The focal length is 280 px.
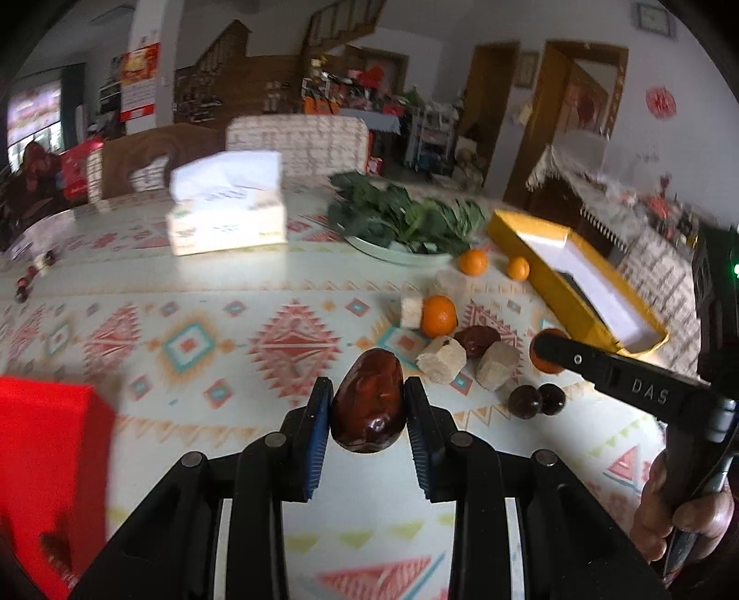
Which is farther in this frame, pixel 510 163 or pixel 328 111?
pixel 510 163

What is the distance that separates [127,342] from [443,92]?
15.640 feet

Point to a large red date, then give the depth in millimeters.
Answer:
[368,402], 96 millimeters

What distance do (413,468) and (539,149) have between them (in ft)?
9.33

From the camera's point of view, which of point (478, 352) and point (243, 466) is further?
point (478, 352)

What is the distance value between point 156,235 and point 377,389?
395 millimetres

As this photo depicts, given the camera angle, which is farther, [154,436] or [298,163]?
[298,163]

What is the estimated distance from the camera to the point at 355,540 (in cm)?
12.0

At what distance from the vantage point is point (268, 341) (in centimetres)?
21.6

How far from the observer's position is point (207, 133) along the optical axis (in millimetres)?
577

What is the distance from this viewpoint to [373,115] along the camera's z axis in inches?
86.62

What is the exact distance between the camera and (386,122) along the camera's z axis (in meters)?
2.26

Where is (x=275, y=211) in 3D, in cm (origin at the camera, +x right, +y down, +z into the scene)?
(-10.2, -11.0, 28.7)

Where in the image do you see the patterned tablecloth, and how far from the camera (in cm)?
[193,342], 20.1 cm

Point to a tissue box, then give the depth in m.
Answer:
(226, 213), 0.267 m

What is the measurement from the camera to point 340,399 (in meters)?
0.10

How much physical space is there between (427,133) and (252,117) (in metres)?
3.37

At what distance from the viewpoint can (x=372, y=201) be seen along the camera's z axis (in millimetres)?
330

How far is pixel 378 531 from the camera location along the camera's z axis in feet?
0.41

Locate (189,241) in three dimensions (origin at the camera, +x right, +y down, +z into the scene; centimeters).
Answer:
(-20.1, -7.9, 26.6)

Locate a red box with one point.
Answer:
(46, 471)
